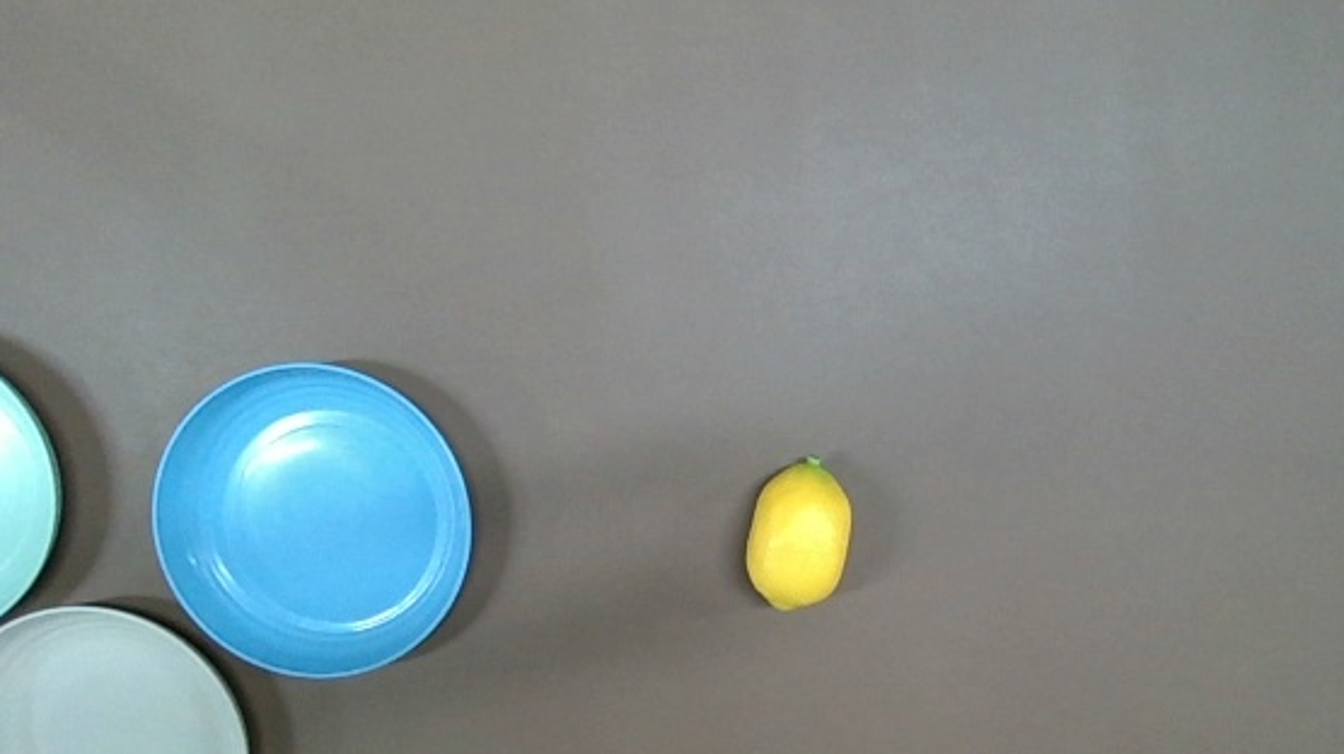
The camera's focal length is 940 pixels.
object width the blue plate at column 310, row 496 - 196 millimeters.
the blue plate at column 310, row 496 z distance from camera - 588 millimeters.
